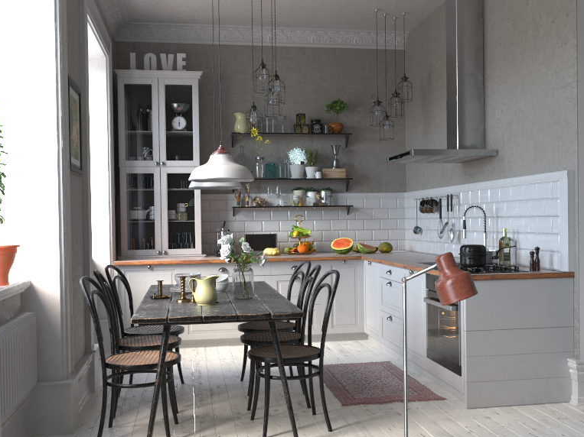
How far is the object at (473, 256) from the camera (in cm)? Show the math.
Endpoints: (459, 256), (486, 256)
True size ~ 17.7 cm
Size in pixels = 486 - 459 = 27 px
Focal length ~ 680 px
Distance from the camera = focal length * true size / size in pixels = 680 * 17.7 / 27 = 445.8 cm
